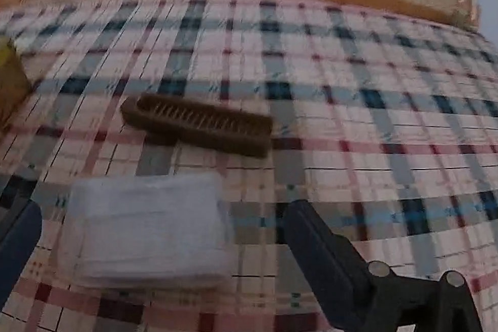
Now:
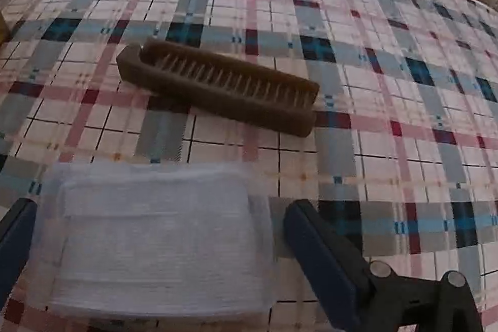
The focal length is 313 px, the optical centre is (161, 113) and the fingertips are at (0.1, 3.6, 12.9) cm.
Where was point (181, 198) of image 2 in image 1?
[167, 200]
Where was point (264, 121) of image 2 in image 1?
[231, 148]
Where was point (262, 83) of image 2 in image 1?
[229, 121]
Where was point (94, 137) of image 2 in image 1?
[104, 166]
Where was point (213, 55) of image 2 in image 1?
[192, 102]
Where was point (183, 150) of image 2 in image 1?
[170, 171]
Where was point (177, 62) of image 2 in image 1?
[165, 108]
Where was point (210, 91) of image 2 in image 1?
[190, 128]
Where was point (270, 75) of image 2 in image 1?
[235, 115]
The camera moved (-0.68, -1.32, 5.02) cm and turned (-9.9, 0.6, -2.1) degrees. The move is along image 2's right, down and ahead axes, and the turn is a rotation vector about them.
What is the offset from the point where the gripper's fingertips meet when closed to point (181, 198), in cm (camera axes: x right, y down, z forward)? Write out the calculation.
Match in image 1: (167, 200)
Lens distortion: small
With the camera's turn undone = (167, 200) rotated by (9.9, -0.6, 2.1) degrees = (161, 144)
Parallax in y = 144 - 198 = -54 px
Pixels from centre = 144 - 113 = 31 px
Depth = (focal length * move down - pixels from centre * move ahead) / parallax = (313 * (-1.32) - 31 * 5.02) / (-54) = (-413.16 - 155.62) / (-54) = -568.78 / (-54) = 10.5 cm
Right of the camera = (x - centre x) * depth / focal length = (181 - 161) * 10.5 / 313 = 0.7 cm
Down from the camera = (y - centre y) * depth / focal length = (198 - 113) * 10.5 / 313 = 2.9 cm
Offset = (right, down, depth) - fingertips = (0.7, 2.9, 10.5) - (0.1, 3.6, 12.9) = (0.6, -0.7, -2.4) cm
Would closing now pinch that exact spot? maybe
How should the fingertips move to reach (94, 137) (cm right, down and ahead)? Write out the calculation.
Match in image 1: (104, 166)
Lens distortion: small
With the camera's turn undone = (104, 166) rotated by (9.9, -0.6, 2.1) degrees = (100, 109)
Parallax in y = 109 - 137 = -28 px
Pixels from centre = 109 - 113 = -4 px
Depth = (focal length * move down - pixels from centre * move ahead) / parallax = (313 * (-1.32) - (-4) * 5.02) / (-28) = (-413.16 - (-20.08)) / (-28) = -393.08 / (-28) = 14.0 cm
Right of the camera = (x - centre x) * depth / focal length = (94 - 161) * 14.0 / 313 = -3.0 cm
Down from the camera = (y - centre y) * depth / focal length = (137 - 113) * 14.0 / 313 = 1.1 cm
Offset = (right, down, depth) - fingertips = (-3.0, 1.1, 14.0) - (0.1, 3.6, 12.9) = (-3.1, -2.5, 1.1) cm
Would closing now pinch that exact spot? no
